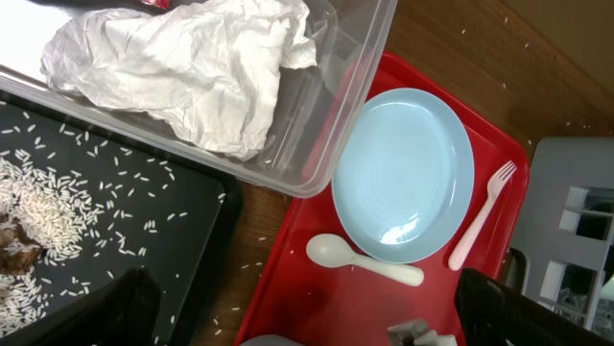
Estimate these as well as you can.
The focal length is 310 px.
Query: Guess how far point (436, 247) is from the lens. I need it in cm.
Result: 34.9 cm
Query: How far away from the viewer does point (356, 300) sit (cm)?
Result: 33.6 cm
Query: Along the viewing direction, how far away is point (432, 125) (cm)?
Result: 35.6 cm
